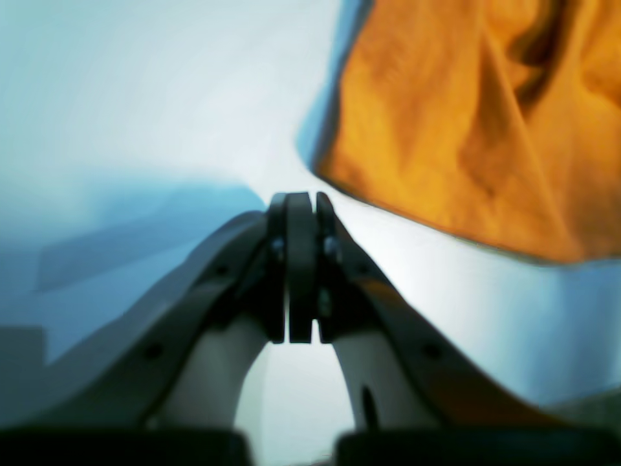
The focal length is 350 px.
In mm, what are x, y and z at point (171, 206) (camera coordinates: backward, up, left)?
(-116, 9, 46)

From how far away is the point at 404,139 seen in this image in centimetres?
15.0

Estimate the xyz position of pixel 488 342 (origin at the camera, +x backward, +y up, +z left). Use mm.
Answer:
(-178, -55, -89)

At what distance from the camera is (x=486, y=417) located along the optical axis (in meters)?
0.052

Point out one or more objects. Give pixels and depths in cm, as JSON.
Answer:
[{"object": "t-shirt", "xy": [490, 129], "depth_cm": 16.8}]

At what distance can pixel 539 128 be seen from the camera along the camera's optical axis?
183 millimetres

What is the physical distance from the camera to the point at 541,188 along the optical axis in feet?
0.581

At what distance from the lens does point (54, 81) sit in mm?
101

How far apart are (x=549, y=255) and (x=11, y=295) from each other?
9.21 inches

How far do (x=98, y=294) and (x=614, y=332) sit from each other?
287mm

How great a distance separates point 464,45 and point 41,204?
176 mm

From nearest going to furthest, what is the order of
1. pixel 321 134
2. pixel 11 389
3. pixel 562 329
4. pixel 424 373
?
1. pixel 424 373
2. pixel 11 389
3. pixel 321 134
4. pixel 562 329

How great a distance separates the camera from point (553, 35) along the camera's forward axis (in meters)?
0.188

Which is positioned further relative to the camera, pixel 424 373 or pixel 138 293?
pixel 138 293

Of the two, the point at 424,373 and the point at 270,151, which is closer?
the point at 424,373

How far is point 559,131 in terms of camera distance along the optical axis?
0.192 m

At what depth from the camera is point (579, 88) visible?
0.199 metres

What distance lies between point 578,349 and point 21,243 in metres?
0.274
